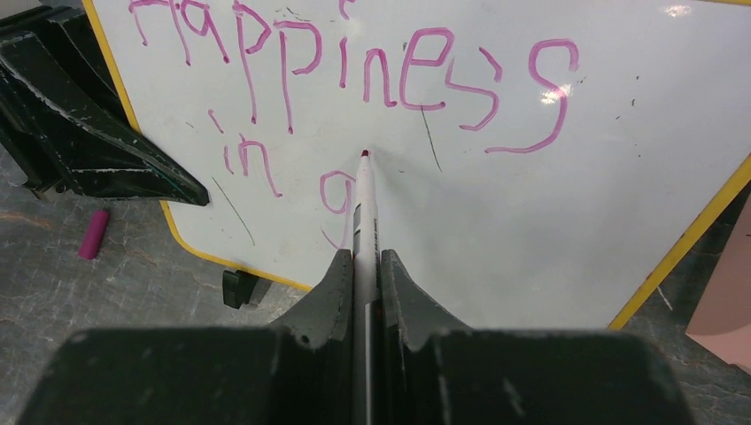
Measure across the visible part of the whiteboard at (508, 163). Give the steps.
Physical size ≈ 28.6 cm
Opposite edges: (180, 163), (740, 163)
Size in the image = 740 − 180 = 560 px
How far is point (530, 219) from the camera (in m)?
0.197
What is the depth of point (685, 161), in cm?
15.8
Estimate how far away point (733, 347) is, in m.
0.197
